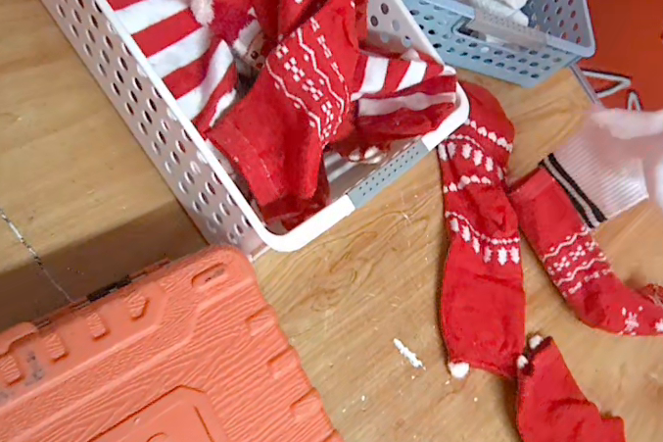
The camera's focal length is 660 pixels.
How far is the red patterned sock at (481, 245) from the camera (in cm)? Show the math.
Actual span ≈ 24.7 cm
Edges: (478, 87), (484, 368)
Span in the image = √((484 - 478)² + (368 - 87)²) = 281 px
Depth = focal length × actual span / span in the image = 660 × 24.7 / 281 = 58.0 cm
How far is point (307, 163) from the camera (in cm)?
41.3
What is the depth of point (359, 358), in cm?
46.9
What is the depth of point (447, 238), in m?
0.55
